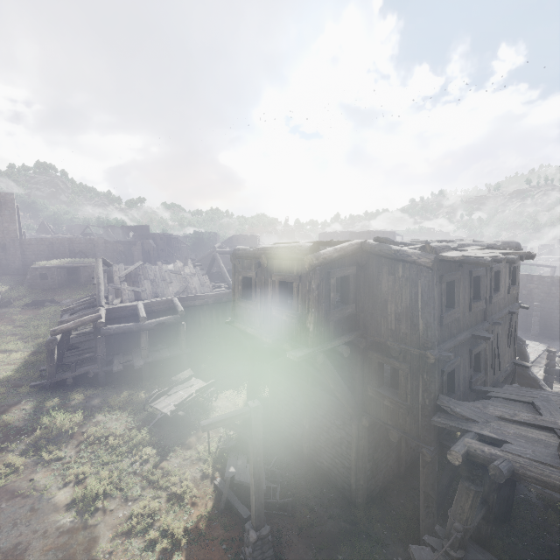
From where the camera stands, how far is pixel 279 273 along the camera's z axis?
9.16 metres

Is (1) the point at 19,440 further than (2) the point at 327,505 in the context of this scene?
Yes

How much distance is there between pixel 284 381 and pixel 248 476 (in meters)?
3.87

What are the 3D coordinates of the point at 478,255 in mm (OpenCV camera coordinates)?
(5118, -621, 7230)

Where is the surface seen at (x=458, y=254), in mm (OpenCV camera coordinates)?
(4785, -690, 7488)

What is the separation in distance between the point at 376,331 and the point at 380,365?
116 centimetres

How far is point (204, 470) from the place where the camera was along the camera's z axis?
423 inches

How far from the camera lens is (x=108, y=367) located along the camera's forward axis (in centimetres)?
1638

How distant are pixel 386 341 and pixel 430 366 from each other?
1.37m

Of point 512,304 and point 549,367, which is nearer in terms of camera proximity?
point 512,304

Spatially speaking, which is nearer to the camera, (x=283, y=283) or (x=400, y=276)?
(x=400, y=276)

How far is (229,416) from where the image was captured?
271 inches

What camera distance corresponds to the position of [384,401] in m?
8.92

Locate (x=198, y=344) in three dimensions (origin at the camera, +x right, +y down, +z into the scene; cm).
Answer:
(-615, 484, 2106)

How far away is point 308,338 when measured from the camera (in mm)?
8141

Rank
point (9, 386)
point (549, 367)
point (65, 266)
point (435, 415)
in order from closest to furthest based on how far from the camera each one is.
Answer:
point (435, 415) → point (9, 386) → point (549, 367) → point (65, 266)

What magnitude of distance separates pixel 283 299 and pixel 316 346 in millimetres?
2006

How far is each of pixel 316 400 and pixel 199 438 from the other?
5.80 m

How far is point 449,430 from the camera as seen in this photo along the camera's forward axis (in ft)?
28.3

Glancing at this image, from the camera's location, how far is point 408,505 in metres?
10.1

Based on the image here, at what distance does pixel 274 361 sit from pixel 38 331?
23293mm

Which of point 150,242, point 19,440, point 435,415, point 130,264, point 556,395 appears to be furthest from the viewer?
point 150,242

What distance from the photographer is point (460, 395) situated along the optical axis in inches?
367
